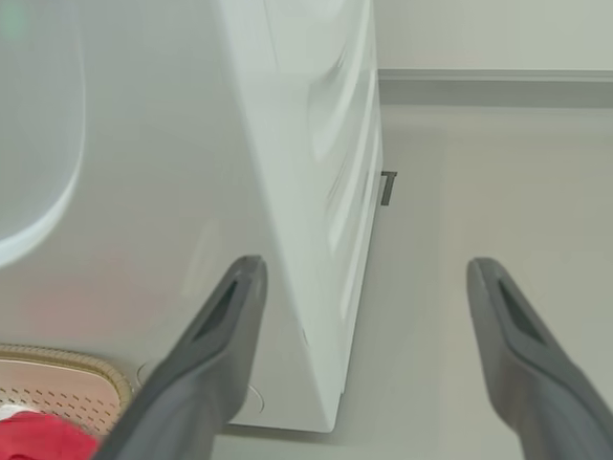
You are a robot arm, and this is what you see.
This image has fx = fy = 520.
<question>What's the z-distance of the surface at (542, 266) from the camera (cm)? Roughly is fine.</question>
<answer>63cm</answer>
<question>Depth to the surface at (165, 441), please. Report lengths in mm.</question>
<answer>67mm</answer>
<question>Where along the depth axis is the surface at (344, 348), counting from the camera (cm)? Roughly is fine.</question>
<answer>52cm</answer>
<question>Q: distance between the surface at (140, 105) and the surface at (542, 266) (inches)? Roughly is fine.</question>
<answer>21in</answer>
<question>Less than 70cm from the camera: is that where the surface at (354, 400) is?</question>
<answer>Yes</answer>
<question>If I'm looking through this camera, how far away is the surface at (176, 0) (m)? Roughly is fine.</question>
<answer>0.23m</answer>
